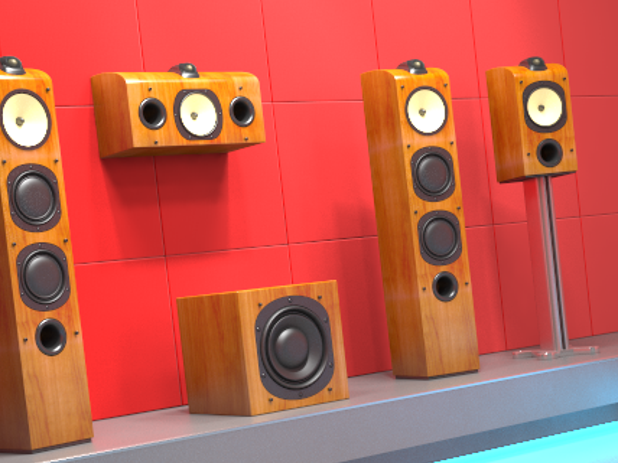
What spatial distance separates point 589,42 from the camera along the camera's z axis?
553cm

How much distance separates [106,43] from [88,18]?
0.10m

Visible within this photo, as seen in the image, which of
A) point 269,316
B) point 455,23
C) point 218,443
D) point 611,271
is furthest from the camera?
point 611,271

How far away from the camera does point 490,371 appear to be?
4.25 m

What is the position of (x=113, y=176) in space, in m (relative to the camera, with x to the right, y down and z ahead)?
(-0.63, -0.18, 4.13)

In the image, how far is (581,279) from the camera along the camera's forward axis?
17.6 ft

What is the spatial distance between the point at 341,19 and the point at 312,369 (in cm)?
154

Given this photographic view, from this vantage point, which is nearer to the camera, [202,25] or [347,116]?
[202,25]

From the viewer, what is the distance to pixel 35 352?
3.31 meters

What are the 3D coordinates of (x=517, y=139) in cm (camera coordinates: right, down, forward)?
(72, -32, 453)

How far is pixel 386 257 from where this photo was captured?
4.34 meters

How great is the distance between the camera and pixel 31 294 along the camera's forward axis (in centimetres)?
333

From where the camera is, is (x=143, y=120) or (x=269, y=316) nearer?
(x=269, y=316)

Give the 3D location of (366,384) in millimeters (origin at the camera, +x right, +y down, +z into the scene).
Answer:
(191, 512, 4270)

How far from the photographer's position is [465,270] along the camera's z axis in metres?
4.26

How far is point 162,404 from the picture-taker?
415 cm

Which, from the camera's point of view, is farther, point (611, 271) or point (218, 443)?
point (611, 271)

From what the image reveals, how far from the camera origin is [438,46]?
5.02 m

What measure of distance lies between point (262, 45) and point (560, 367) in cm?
151

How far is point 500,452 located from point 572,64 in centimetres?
200

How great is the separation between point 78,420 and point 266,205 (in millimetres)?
1327

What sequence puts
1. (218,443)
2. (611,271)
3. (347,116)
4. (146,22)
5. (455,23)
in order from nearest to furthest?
(218,443) → (146,22) → (347,116) → (455,23) → (611,271)

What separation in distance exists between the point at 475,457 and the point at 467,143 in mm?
1472
